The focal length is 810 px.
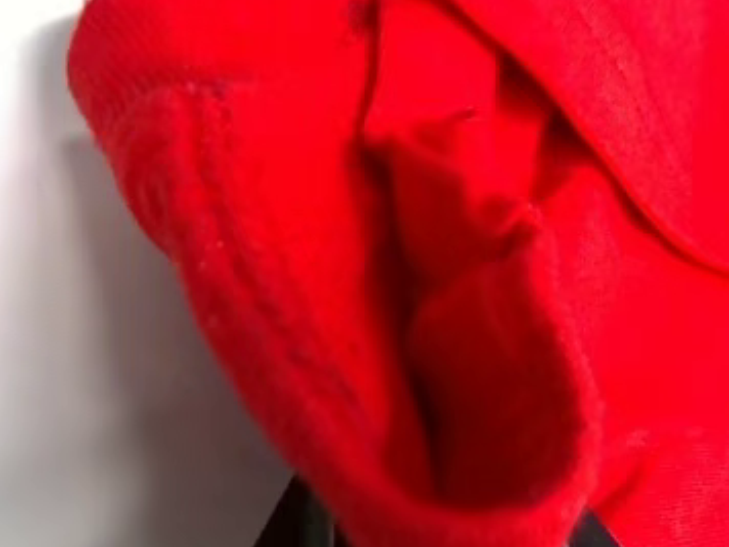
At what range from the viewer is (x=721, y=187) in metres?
0.146

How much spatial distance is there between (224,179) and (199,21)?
0.024m

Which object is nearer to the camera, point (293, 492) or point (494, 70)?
point (293, 492)

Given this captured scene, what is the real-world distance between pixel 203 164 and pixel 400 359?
0.089 ft

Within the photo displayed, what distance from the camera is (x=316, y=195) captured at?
90mm

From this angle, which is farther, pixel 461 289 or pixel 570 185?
pixel 570 185

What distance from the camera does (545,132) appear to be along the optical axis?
128 mm

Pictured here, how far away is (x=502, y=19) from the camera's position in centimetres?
11.4

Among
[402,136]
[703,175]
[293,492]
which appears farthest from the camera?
[703,175]

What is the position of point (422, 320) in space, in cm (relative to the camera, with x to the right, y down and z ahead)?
(0.6, 0.5, 7.8)

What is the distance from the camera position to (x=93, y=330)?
0.294ft

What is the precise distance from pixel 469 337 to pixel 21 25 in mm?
67

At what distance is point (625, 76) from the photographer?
0.431 feet

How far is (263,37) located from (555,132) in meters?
0.052

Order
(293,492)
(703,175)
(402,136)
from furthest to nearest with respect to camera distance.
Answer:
(703,175) → (402,136) → (293,492)

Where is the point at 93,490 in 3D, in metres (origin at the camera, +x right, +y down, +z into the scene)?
(-0.029, 0.023, 0.084)

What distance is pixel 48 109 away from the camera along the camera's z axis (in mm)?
96

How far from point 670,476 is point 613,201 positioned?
0.042 metres

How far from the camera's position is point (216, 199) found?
0.259 feet

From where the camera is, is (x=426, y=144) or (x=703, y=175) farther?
(x=703, y=175)

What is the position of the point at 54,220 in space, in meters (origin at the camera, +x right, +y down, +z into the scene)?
(-0.035, -0.006, 0.092)

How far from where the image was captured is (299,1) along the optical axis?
0.337ft
